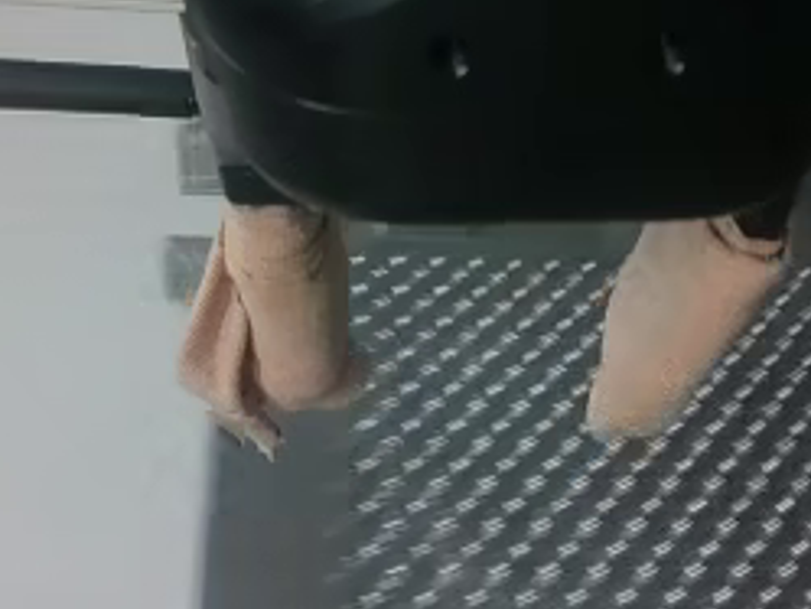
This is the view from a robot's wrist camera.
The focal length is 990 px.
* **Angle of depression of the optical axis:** 47 deg
